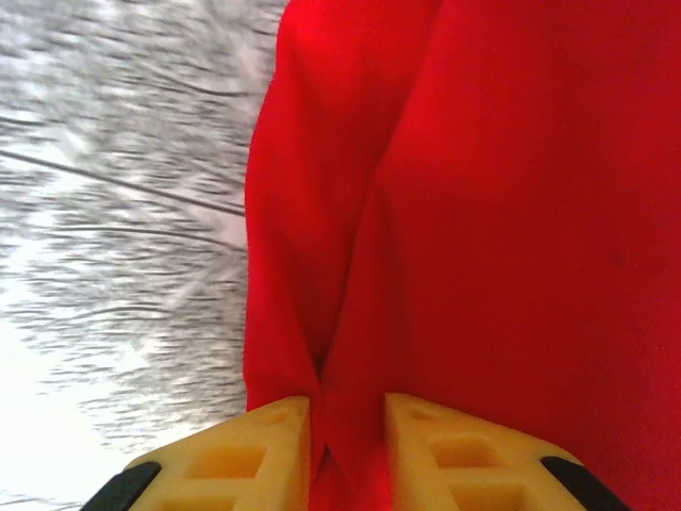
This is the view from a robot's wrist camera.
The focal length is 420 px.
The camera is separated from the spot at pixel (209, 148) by 78mm.
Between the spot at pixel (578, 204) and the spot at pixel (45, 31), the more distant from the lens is the spot at pixel (578, 204).
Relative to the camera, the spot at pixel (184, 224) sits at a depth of 80mm.
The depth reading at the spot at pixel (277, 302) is 84mm.
